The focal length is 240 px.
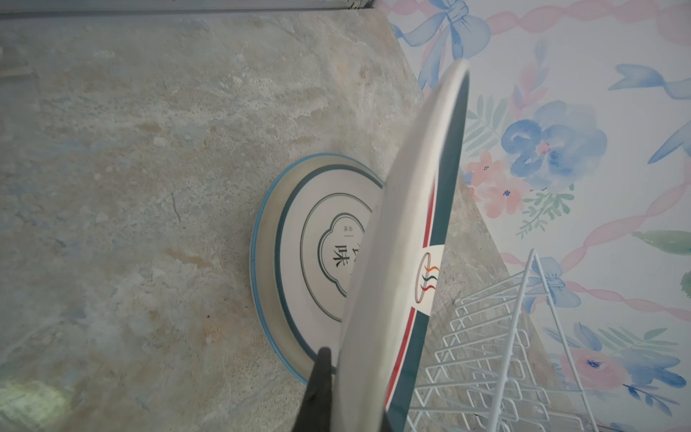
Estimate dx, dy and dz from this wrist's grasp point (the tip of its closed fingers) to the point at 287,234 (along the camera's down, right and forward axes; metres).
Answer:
(-0.042, -0.040, 0.096)

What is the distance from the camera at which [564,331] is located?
1.983 ft

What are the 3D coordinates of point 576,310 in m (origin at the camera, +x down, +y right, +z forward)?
(0.194, 0.553, 0.564)

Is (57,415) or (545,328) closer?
(57,415)

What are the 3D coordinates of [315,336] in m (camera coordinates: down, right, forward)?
(0.084, -0.019, 0.189)

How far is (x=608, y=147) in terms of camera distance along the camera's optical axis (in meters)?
0.399

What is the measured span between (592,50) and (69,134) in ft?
1.972

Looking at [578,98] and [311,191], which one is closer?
[311,191]

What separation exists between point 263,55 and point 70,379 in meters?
0.264

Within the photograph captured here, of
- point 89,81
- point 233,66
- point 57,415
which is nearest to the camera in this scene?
point 57,415

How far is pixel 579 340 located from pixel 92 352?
88.7 centimetres

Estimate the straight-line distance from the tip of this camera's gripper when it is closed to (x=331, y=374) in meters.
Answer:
0.016

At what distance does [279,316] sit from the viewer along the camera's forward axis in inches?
6.48

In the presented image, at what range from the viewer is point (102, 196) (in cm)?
14.0

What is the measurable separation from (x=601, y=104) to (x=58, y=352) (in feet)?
2.133

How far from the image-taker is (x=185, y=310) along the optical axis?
154mm

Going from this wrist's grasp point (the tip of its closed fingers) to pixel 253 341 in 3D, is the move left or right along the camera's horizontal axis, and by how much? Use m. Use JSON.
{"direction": "left", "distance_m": 0.062}

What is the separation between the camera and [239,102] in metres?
0.212

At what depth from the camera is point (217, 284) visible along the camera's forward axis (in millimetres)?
169

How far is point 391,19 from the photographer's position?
1.525 feet

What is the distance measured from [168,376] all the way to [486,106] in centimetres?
57.0

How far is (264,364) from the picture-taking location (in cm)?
17.8

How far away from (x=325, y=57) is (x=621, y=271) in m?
0.666

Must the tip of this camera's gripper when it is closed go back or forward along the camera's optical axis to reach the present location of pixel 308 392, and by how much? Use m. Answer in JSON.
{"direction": "back", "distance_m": 0.024}

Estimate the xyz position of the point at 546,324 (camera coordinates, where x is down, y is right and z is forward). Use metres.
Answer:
(0.247, 0.532, 0.620)

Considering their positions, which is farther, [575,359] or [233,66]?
[575,359]

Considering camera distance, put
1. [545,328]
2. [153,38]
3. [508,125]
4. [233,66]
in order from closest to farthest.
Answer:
[153,38]
[233,66]
[508,125]
[545,328]
